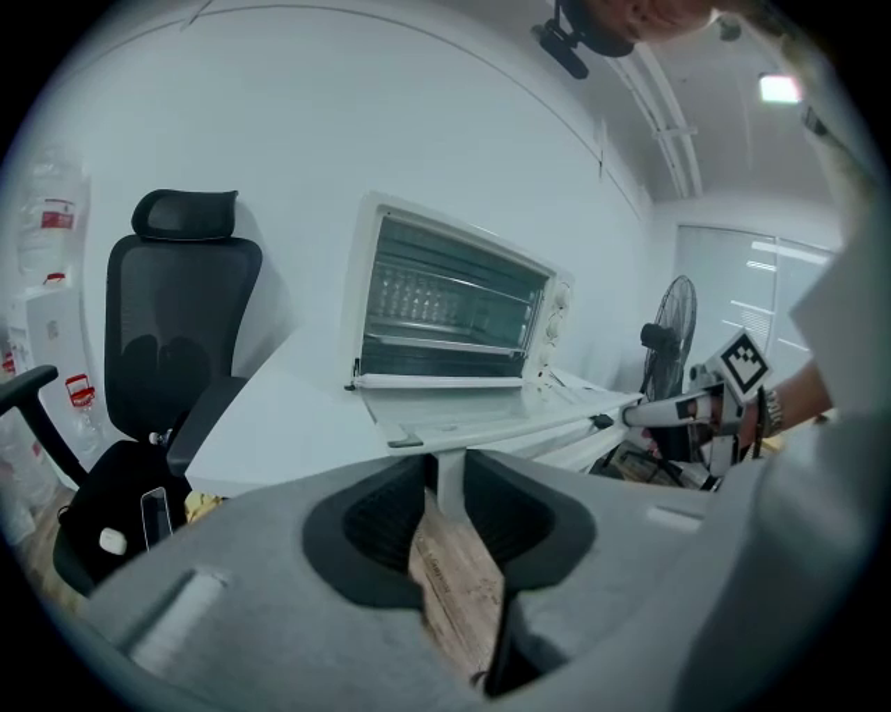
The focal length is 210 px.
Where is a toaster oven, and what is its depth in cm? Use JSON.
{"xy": [443, 308], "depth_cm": 55.1}
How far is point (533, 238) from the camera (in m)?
0.89
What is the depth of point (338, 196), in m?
0.53
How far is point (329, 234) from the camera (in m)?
0.55
